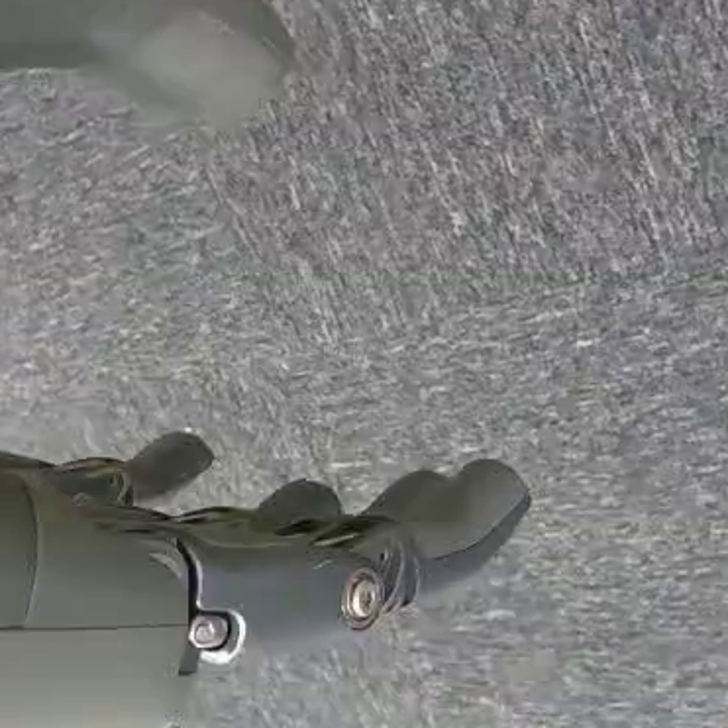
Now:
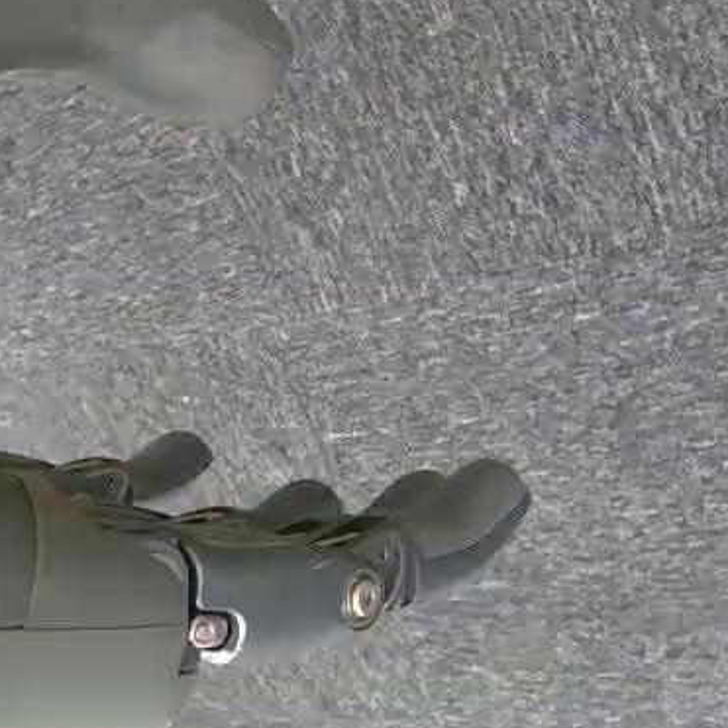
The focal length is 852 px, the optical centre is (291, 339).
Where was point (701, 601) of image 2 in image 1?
[710, 629]
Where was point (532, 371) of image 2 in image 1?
[534, 399]
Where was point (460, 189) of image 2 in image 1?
[458, 218]
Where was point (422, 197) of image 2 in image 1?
[421, 226]
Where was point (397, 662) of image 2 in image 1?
[404, 694]
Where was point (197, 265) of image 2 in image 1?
[198, 297]
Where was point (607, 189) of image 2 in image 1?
[604, 216]
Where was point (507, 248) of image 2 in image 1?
[506, 276]
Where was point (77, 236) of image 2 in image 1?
[79, 270]
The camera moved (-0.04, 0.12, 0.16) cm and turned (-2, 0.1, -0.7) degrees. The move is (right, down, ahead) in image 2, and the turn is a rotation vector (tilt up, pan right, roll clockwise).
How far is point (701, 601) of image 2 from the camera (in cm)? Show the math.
In image 1: (710, 629)
Lens distortion: small
With the camera's turn undone = (710, 629) rotated by (2, -0.1, 0.7) degrees = (700, 601)
Disparity in x = 700 - 701 = -1 px, too small to triangulate
Depth by eye ~ 73.2 cm
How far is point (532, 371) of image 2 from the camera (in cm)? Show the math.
In image 1: (534, 399)
Lens distortion: small
With the camera's turn undone = (534, 399) rotated by (2, -0.1, 0.7) degrees = (531, 372)
Disparity in x = 531 - 532 = -1 px, too small to triangulate
Depth by eye ~ 73.0 cm
